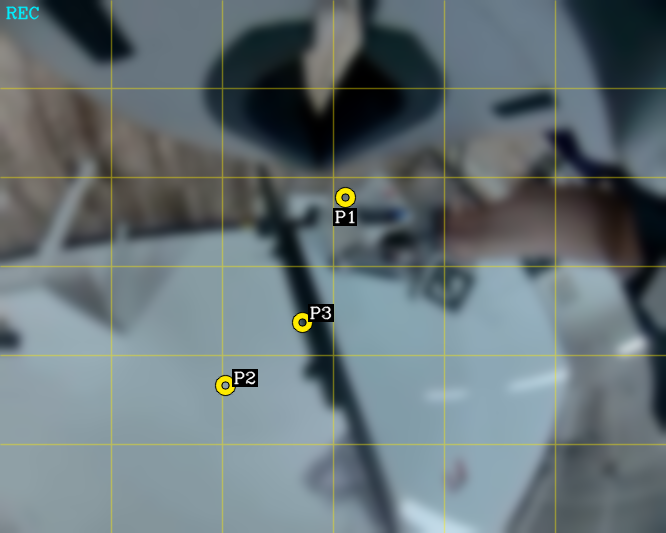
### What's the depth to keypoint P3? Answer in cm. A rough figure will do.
29

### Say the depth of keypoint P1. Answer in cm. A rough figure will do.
161

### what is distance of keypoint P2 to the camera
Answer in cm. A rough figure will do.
86

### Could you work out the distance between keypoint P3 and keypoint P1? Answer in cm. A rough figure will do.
149

